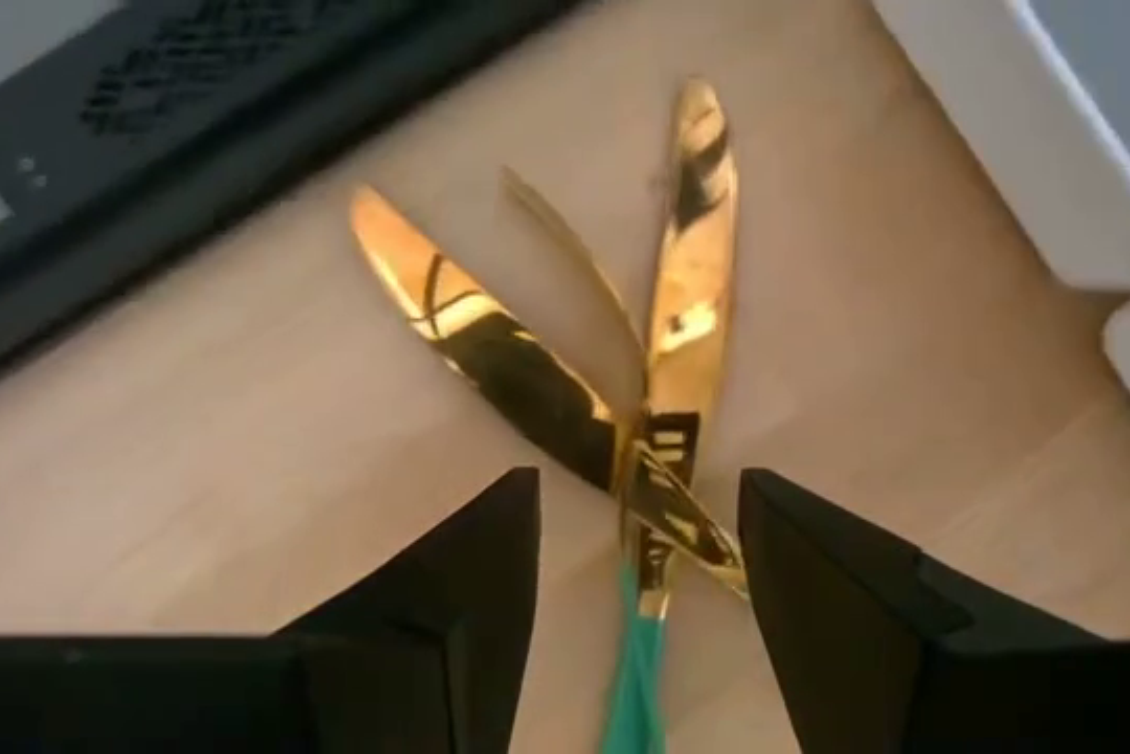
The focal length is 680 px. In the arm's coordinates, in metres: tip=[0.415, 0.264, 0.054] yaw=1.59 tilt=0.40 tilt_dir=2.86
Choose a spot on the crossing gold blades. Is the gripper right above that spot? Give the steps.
Crossing gold blades: pixel (649, 419)
Where the gripper would land: (605, 471)
Error right in the image ~ 0.011 m
Error up in the image ~ 0.012 m
Image right, in the arm's axes = (cos(yaw), sin(yaw)) = (cos(1.59), sin(1.59)) = (-0.019, 1.000)
Image up, in the arm's axes = (-sin(yaw), cos(yaw)) = (-1.000, -0.019)
Move = error right * image right + error up * image up = 0.011 * (-0.019, 1.000) + 0.012 * (-1.000, -0.019) = (-0.012, 0.011) m
Target = tip + move = (0.415, 0.264) + (-0.012, 0.011) = (0.403, 0.275) m
Length of the move = sqrt((-0.012)**2 + 0.011**2) = 0.016 m
Lined up (within 0.02 m)? 0.016 < 0.02, so yes
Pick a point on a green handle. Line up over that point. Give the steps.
Green handle: pixel (633, 654)
Where the gripper would land: (605, 471)
Error right in the image ~ 0.008 m
Error up in the image ~ -0.045 m
Image right, in the arm's axes = (cos(yaw), sin(yaw)) = (cos(1.59), sin(1.59)) = (-0.019, 1.000)
Image up, in the arm's axes = (-sin(yaw), cos(yaw)) = (-1.000, -0.019)
Move = error right * image right + error up * image up = 0.008 * (-0.019, 1.000) + (-0.045) * (-1.000, -0.019) = (0.045, 0.009) m
Target = tip + move = (0.415, 0.264) + (0.045, 0.009) = (0.460, 0.273) m
Length of the move = sqrt(0.045**2 + 0.009**2) = 0.046 m
Lined up before moving (within 0.02 m)? 0.046 >= 0.02, so no
